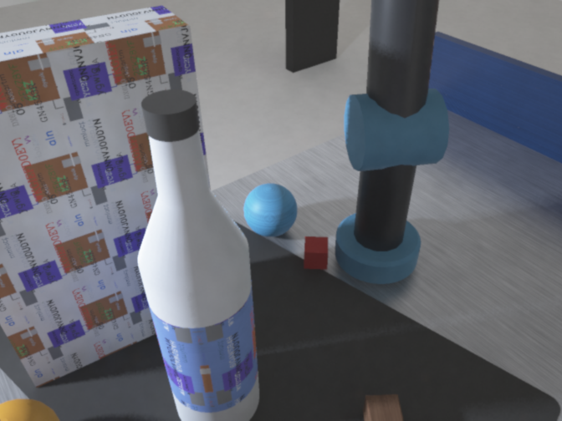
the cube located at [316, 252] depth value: 58.2 centimeters.
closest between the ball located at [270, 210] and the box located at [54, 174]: The box.
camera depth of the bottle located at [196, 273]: 32.5 centimeters.
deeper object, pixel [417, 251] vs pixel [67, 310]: Pixel [417, 251].
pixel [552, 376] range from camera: 48.4 centimeters.
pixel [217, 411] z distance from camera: 42.0 centimeters.
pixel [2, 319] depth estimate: 42.4 centimeters.
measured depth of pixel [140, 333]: 51.9 centimeters.
